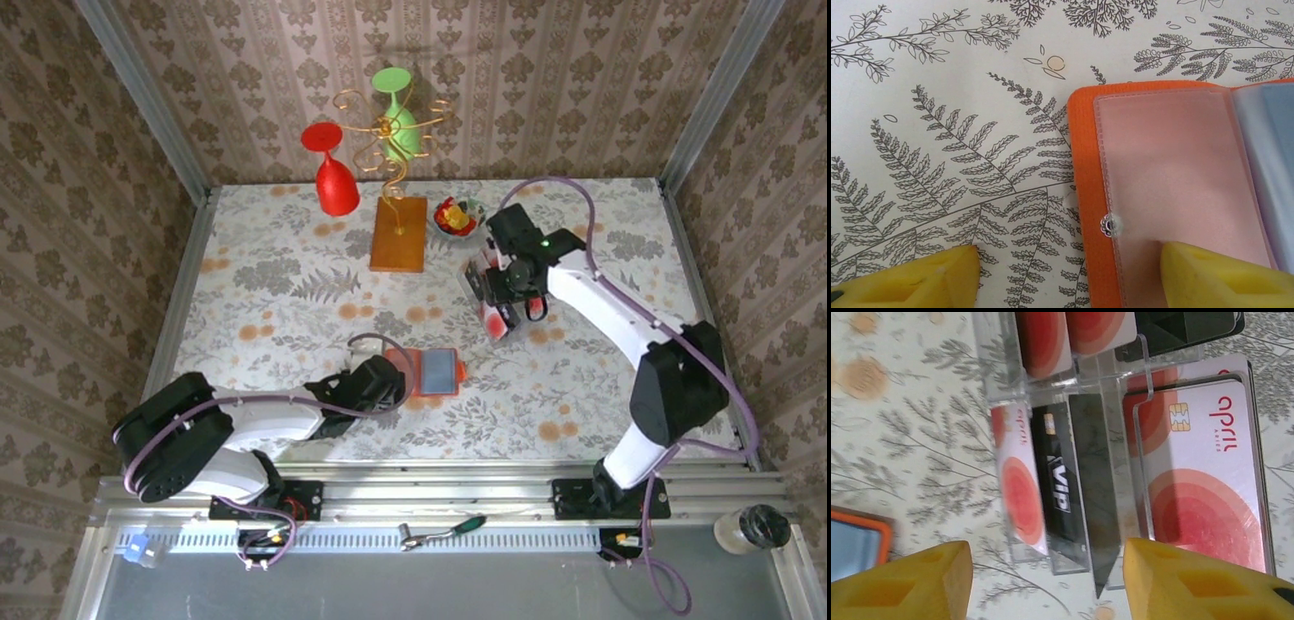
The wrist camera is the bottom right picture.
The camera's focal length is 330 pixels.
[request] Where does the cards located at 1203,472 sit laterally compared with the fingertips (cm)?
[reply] Right: 6.0 centimeters
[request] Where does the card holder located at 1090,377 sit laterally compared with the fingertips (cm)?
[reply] Right: 2.1 centimeters
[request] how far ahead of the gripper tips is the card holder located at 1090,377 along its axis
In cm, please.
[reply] 8.3 centimeters
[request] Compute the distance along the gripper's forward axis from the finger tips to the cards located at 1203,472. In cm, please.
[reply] 3.8 centimeters
